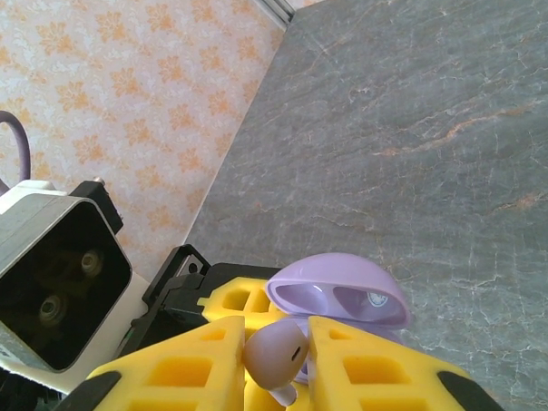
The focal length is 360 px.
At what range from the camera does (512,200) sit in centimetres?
32.2

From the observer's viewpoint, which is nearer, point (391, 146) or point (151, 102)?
point (391, 146)

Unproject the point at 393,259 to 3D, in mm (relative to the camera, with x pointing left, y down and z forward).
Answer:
(-130, 59, 384)

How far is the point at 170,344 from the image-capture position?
74 mm

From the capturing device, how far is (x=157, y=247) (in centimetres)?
78.1

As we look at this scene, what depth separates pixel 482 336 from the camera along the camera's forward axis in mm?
300

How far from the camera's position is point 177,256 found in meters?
0.183

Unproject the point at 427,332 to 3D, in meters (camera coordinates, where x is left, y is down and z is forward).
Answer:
(-0.145, 0.120, 0.332)

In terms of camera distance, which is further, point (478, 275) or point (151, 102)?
point (151, 102)

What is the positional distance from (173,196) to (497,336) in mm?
644

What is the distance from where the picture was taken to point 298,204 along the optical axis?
0.525 metres

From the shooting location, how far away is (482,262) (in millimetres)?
321

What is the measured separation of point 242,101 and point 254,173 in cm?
26.2

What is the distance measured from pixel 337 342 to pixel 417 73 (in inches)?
18.40

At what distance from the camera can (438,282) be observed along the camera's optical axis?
1.122 ft

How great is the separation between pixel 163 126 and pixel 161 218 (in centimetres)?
19.6

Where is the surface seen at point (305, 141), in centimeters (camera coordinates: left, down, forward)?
(-5.0, -10.2, 56.8)

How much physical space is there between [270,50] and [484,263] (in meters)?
0.691

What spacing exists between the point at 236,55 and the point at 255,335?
79.3 centimetres

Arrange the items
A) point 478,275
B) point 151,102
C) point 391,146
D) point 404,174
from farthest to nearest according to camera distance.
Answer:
point 151,102 > point 391,146 > point 404,174 > point 478,275

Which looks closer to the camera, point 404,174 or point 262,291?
point 262,291

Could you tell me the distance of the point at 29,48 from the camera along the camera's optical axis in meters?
0.575

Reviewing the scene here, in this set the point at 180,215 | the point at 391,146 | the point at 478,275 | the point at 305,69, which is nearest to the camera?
the point at 478,275
